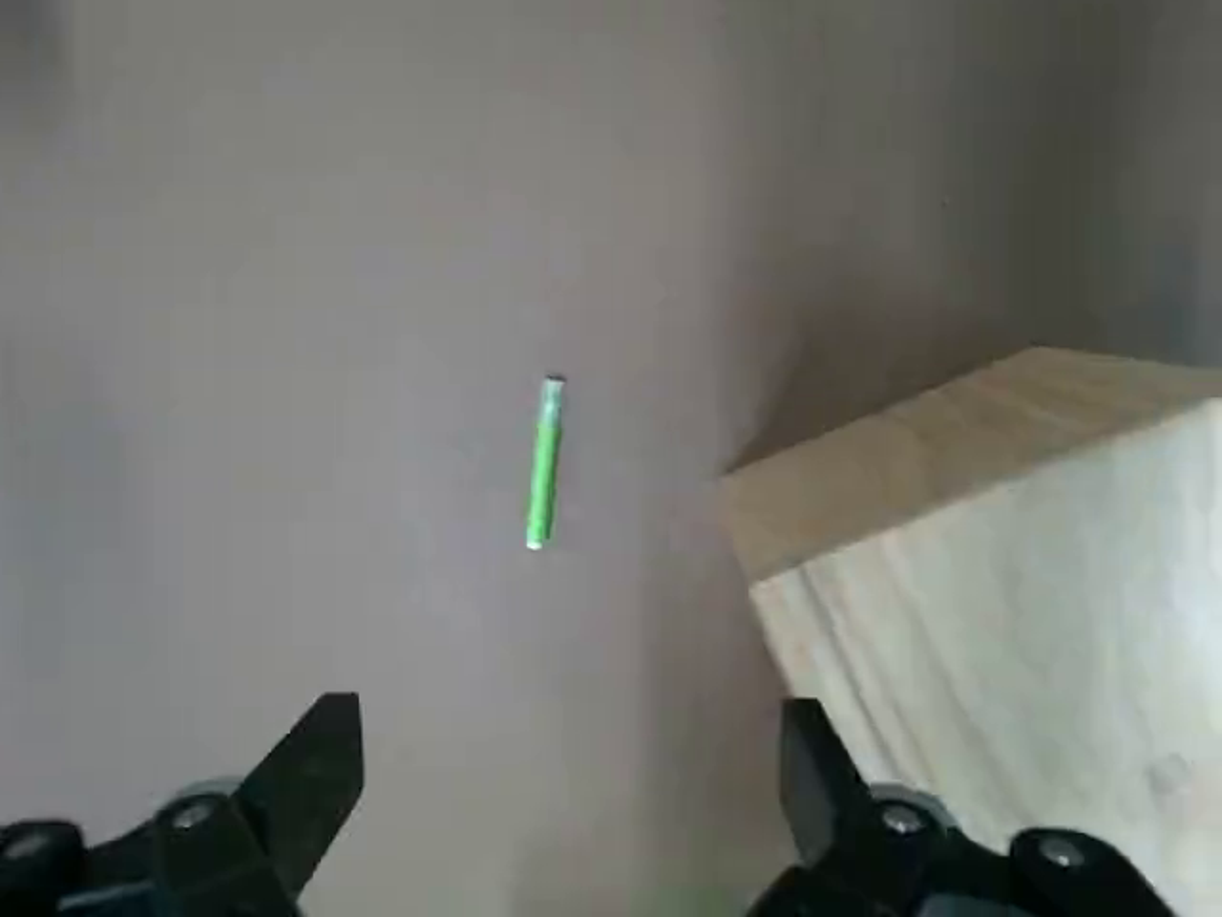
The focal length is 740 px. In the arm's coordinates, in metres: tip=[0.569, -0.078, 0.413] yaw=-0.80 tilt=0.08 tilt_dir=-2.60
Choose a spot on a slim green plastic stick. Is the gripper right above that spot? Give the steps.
Slim green plastic stick: pixel (541, 507)
Spot straight below the gripper: (622, 423)
Gap right in the image ≈ -0.063 m
Gap up in the image ≈ -0.065 m
Image right, in the arm's axes = (cos(yaw), sin(yaw)) = (cos(-0.80), sin(-0.80)) = (0.697, -0.717)
Image up, in the arm's axes = (-sin(yaw), cos(yaw)) = (0.717, 0.697)
Move = gap right × image right + gap up × image up = -0.063 × (0.697, -0.717) + (-0.065) × (0.717, 0.697) = (-0.091, 0.000) m
New position = tip + move = (0.569, -0.078) + (-0.091, 0.000) = (0.478, -0.078) m
Distance to move = √((-0.091)² + 0.000²) = 0.091 m
Lined up (within 0.02 m)? 0.091 ≥ 0.02, so no
